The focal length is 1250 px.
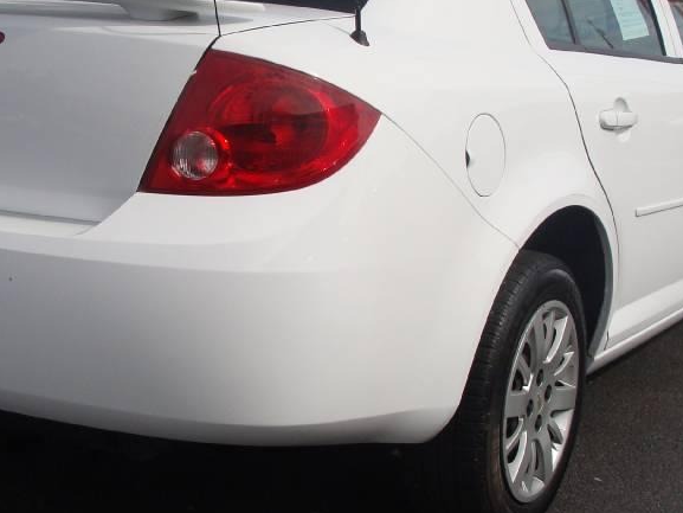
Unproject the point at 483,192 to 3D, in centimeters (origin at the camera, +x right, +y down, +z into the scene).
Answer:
(31, -14, 282)

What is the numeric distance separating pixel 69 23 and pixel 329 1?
2.06ft

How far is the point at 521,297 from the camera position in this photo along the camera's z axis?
2948 millimetres

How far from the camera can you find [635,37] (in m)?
3.87

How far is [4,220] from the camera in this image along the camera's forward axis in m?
2.61

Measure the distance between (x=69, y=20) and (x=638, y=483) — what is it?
6.81ft

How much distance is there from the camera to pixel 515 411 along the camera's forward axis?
122 inches

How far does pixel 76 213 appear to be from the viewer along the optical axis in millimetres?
2565

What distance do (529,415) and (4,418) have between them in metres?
1.29

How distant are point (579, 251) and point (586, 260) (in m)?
0.04

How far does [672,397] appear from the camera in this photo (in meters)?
4.45

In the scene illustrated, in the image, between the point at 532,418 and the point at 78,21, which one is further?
the point at 532,418

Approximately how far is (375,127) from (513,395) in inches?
34.2

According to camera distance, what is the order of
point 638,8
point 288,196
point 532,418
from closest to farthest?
1. point 288,196
2. point 532,418
3. point 638,8

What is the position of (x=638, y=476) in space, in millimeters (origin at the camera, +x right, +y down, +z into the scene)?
(845, 627, 3689)

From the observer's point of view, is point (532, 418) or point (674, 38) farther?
point (674, 38)

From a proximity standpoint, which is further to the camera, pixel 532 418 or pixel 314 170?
pixel 532 418

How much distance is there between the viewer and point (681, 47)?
4.14 m

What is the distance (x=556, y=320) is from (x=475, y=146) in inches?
24.8

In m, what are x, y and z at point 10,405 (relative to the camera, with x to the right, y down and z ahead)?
(-0.70, 0.32, 2.62)

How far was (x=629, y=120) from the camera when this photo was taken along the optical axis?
351 cm

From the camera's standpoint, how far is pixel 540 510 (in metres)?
3.26

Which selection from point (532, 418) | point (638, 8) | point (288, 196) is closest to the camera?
point (288, 196)
